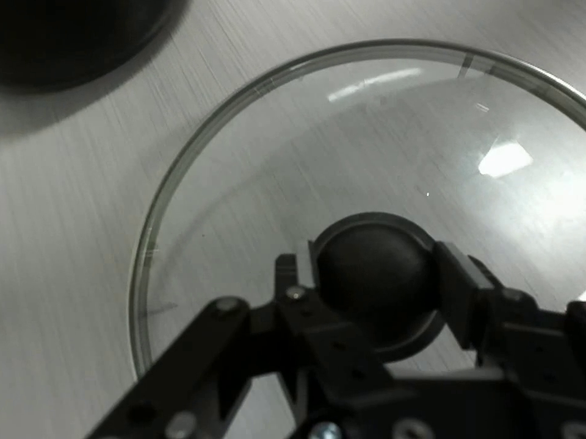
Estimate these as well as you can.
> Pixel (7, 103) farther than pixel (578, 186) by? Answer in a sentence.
My estimate is 11.8 centimeters.
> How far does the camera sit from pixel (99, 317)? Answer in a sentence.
It's 28.9 centimeters away.
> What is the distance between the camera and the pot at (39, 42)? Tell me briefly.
Roughly 30.9 centimeters from the viewpoint.
